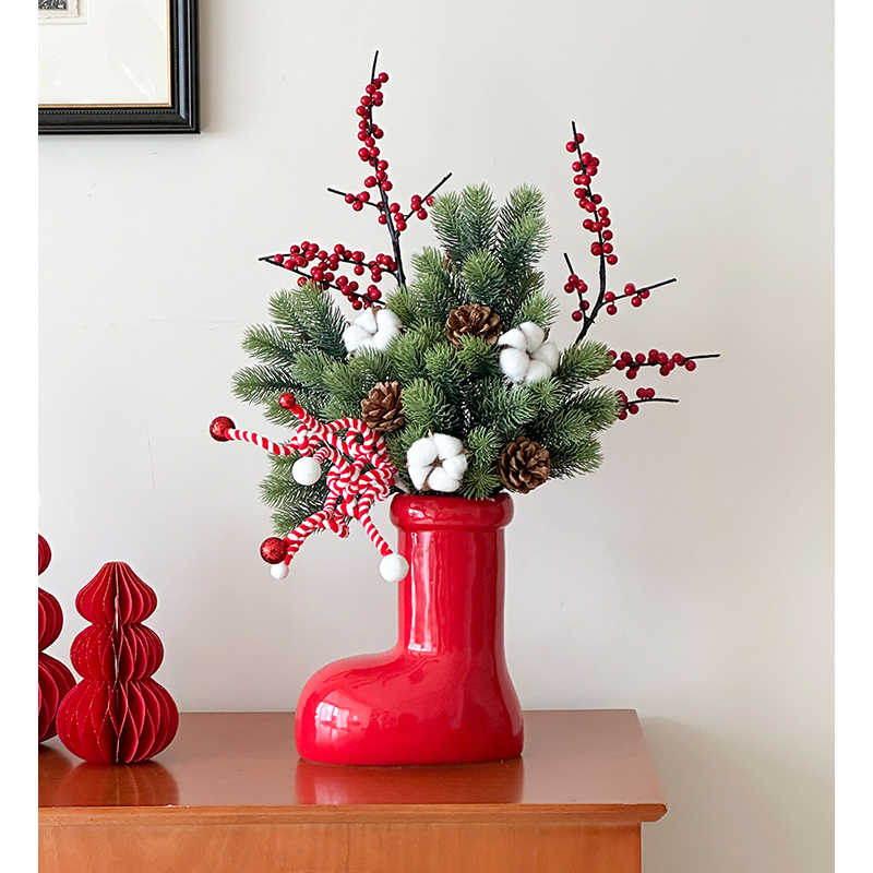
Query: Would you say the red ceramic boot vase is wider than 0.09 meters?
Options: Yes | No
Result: Yes
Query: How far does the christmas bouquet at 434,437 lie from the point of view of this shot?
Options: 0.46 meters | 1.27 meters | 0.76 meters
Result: 1.27 meters
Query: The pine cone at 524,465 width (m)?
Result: 0.04 meters.
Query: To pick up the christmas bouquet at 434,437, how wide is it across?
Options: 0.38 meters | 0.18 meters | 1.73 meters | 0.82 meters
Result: 0.38 meters
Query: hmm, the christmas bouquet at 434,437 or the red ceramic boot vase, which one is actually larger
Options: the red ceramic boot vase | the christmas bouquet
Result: the christmas bouquet
